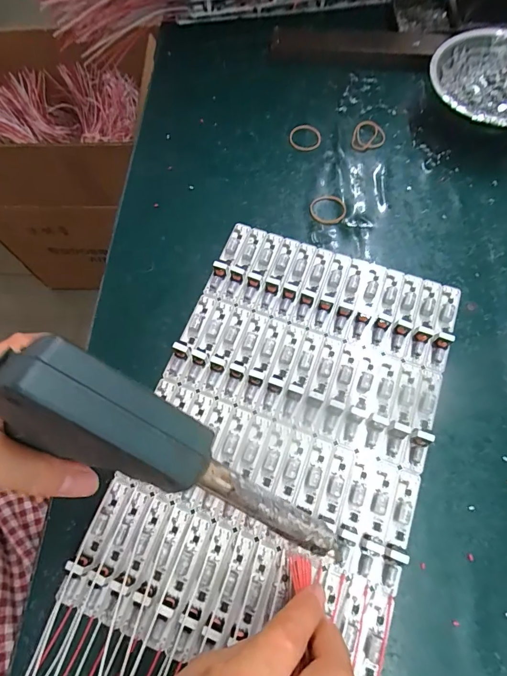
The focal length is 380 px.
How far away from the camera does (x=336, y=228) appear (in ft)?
1.08

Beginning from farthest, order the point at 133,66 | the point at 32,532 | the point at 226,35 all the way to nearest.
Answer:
the point at 133,66 → the point at 226,35 → the point at 32,532

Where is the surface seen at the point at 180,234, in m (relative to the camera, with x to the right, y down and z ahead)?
(-0.065, -0.092, 0.340)

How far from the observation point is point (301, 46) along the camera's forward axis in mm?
406

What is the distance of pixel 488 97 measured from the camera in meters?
0.37

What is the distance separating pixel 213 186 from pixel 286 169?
0.07 metres

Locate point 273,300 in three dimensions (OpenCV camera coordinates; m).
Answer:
(0.016, -0.030, 0.306)

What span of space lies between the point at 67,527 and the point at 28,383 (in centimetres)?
17.0

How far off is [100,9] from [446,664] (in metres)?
0.67

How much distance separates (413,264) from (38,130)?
1030mm

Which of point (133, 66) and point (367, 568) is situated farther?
point (133, 66)

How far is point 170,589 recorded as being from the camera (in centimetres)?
23.5

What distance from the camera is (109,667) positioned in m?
0.22

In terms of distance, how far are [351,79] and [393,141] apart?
0.276 ft

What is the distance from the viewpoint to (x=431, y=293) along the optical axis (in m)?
0.30

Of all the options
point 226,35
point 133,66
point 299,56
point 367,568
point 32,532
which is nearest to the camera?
point 367,568

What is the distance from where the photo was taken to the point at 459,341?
0.29 m

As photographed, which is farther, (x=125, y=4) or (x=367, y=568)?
(x=125, y=4)

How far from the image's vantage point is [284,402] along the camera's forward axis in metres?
0.28

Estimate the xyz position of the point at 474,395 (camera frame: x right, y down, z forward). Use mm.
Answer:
(157, 41, 272)

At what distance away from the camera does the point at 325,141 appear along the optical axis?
0.36 metres

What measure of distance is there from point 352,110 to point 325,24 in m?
0.11

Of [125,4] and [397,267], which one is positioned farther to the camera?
[125,4]
